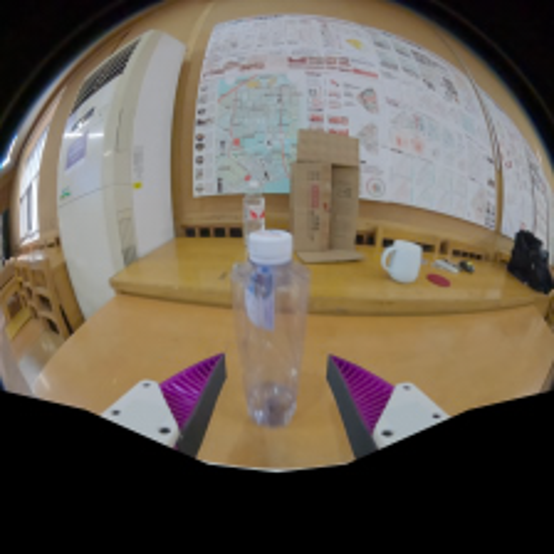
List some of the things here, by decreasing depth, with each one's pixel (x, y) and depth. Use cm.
wooden chair: [211, 226], 93.4 cm
wooden chair: [367, 236], 88.4 cm
wooden chair: [387, 233], 82.8 cm
clear plastic bottle: [253, 204], 64.6 cm
cardboard box: [325, 174], 60.1 cm
white mug: [406, 255], 47.5 cm
clear plastic bottle: [270, 290], 14.4 cm

